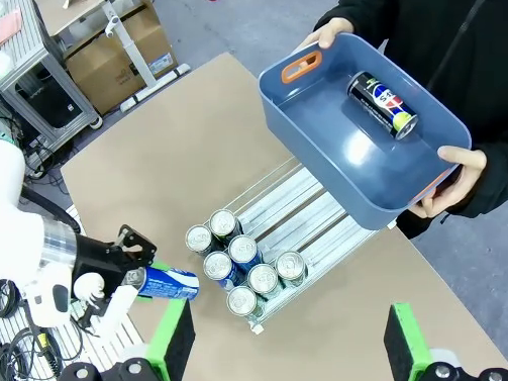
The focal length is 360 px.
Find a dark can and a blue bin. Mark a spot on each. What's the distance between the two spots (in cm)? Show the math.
Dark can: pixel (375, 96), depth ≈ 52.6 cm
Blue bin: pixel (375, 174), depth ≈ 54.5 cm
Offset across the image ≈ 11.9 cm
Depth offset = 54.5 - 52.6 = 1.9 cm
Distance = √(offset across the image² + depth offset²) = √(11.9² + 1.9²) = 12.1 cm
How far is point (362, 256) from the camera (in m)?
0.757
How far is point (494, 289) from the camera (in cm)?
155.0
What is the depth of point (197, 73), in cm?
97.0
